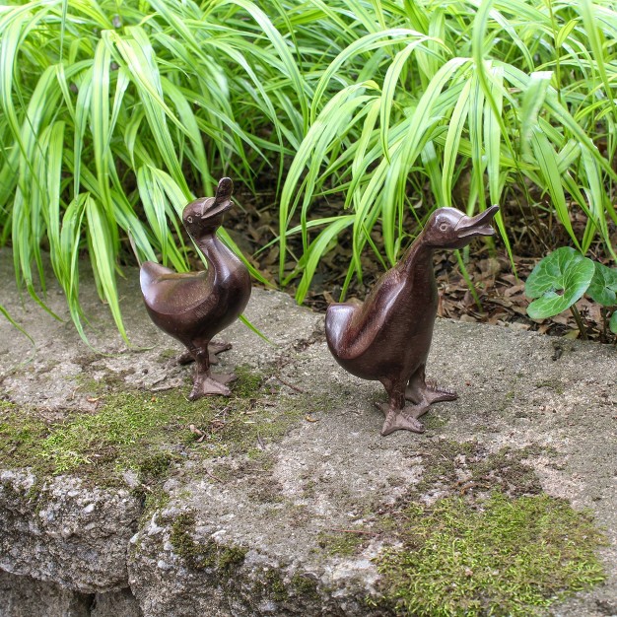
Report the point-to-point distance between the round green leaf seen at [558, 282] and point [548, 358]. roughly 0.060 metres
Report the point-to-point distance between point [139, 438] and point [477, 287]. roughly 0.368 metres
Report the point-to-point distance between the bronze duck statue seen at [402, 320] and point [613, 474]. roughly 0.175 metres
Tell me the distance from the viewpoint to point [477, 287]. roughly 1.141 metres
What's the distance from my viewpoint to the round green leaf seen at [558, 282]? roughly 0.966 metres
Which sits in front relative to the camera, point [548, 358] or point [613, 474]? point [613, 474]
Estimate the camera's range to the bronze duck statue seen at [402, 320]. roughly 0.864 metres
